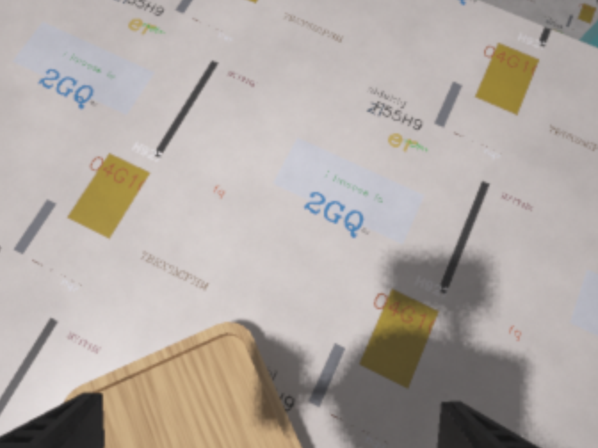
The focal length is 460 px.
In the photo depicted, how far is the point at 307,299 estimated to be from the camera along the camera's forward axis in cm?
28.1

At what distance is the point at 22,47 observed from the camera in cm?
32.2

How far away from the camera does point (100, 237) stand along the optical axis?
283 millimetres

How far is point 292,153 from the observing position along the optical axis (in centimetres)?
31.2

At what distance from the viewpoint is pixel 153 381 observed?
0.256 meters

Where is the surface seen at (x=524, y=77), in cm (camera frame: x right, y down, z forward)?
(15.8, -10.3, 34.5)

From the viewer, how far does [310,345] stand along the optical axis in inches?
10.73

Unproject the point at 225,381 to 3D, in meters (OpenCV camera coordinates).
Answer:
(-0.042, 0.090, 0.259)

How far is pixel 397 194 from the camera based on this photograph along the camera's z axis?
0.308m

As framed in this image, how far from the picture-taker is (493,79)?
343 millimetres

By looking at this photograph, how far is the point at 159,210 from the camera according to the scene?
29.2cm

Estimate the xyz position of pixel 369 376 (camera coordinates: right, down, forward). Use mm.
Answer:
(41, 89, 270)
